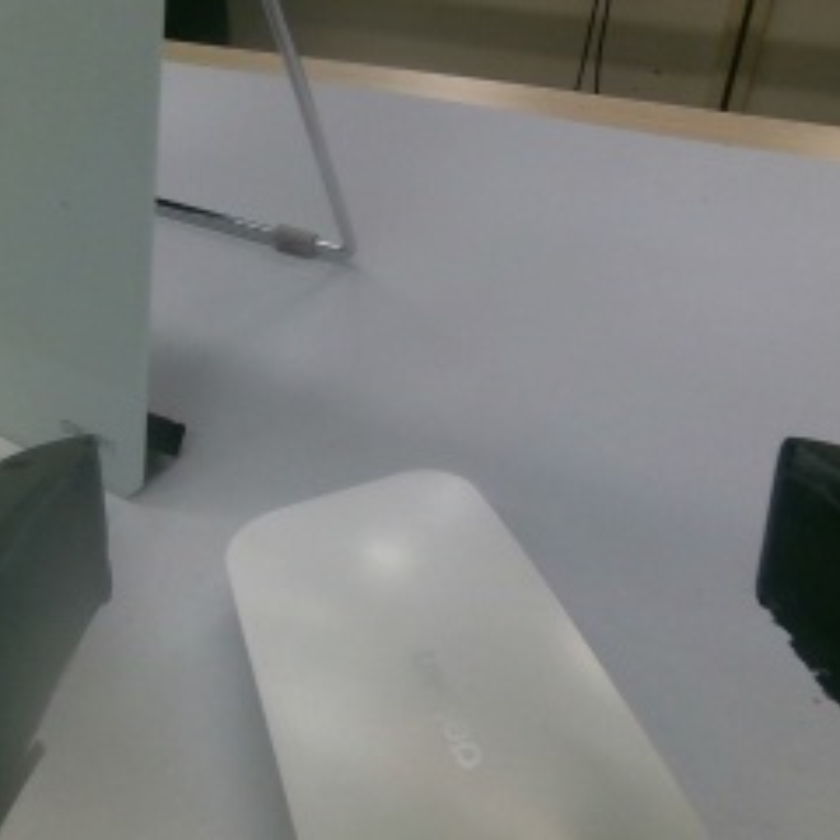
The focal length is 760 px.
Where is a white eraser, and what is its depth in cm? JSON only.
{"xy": [446, 684], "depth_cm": 15.7}
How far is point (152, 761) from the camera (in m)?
0.158
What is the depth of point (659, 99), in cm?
138.1
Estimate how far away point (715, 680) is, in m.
0.165
